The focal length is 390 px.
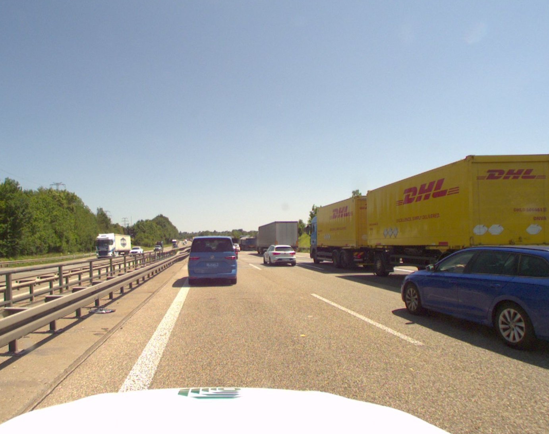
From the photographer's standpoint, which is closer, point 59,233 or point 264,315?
point 264,315

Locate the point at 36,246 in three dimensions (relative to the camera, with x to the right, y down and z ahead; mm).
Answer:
(-38258, 4515, 55861)

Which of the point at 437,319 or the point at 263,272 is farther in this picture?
the point at 263,272

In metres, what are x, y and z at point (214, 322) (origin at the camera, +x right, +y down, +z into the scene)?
(-1.20, 2.03, 7.32)

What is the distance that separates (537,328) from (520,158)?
329 inches

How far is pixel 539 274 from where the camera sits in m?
5.92

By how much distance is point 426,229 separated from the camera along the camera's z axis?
1481 centimetres

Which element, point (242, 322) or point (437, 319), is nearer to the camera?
point (242, 322)

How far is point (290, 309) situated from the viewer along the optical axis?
8.96 meters

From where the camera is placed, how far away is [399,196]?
16.7 m

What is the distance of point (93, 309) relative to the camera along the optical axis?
7977 millimetres

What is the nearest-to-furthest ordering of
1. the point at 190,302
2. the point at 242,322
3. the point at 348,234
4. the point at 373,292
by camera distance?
the point at 242,322 < the point at 190,302 < the point at 373,292 < the point at 348,234

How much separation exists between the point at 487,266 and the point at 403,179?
10.1m

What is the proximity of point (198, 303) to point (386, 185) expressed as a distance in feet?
36.7

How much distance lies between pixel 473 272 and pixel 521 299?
3.76 feet

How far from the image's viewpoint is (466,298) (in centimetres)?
710

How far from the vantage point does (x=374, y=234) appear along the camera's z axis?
1915 cm

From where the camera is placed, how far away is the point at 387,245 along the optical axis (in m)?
18.0

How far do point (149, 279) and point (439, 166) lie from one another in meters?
11.4

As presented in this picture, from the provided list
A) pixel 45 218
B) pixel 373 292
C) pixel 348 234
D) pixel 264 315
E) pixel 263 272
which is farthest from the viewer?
pixel 45 218

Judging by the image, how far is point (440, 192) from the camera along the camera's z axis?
14045 mm

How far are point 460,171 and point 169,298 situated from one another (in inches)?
375

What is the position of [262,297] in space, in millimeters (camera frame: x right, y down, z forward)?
(-401, 2274, 10969)
